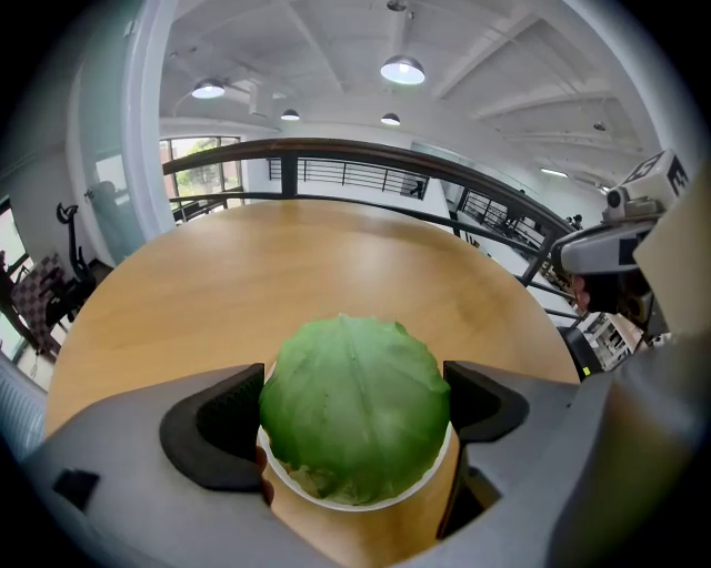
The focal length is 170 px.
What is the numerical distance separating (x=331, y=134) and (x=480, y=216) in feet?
17.654

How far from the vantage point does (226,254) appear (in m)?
0.257

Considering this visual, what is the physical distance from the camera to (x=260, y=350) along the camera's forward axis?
14.3 centimetres

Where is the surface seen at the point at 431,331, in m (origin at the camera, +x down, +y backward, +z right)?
(0.059, -0.188, 0.093)

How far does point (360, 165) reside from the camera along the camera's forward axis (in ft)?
16.223

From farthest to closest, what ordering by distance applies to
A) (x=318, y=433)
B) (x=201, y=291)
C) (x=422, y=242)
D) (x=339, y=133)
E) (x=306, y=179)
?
(x=306, y=179) > (x=339, y=133) > (x=422, y=242) > (x=201, y=291) > (x=318, y=433)

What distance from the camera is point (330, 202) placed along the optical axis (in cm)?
59.6

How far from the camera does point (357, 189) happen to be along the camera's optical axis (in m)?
5.556

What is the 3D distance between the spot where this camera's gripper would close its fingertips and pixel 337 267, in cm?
17.5

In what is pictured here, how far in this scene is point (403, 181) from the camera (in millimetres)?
5153

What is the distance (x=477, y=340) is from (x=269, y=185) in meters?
7.542

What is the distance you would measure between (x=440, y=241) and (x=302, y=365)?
465 millimetres

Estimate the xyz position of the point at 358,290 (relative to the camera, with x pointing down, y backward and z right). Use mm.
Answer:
(10, -229, 5)

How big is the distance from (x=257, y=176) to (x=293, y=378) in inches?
282.83

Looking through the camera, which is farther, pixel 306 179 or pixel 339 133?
pixel 306 179

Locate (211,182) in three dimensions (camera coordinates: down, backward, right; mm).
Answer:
(-2869, -3481, -4077)

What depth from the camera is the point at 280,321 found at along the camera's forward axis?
17.3cm

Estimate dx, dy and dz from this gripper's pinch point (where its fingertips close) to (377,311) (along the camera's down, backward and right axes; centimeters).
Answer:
(-1.8, -9.4, 2.0)

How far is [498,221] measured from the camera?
3.631m

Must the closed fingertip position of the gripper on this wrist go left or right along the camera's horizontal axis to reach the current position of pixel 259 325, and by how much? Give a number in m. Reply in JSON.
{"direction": "left", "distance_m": 0.111}

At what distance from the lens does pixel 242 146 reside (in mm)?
507

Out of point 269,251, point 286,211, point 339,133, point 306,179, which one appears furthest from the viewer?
point 306,179

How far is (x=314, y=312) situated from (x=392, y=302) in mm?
101

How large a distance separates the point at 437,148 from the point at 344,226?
669.5 cm

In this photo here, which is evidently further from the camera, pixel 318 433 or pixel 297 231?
pixel 297 231

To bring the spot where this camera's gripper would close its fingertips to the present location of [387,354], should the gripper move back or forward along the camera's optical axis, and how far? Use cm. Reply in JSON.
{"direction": "back", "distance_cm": 2.2}

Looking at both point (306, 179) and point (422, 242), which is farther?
point (306, 179)
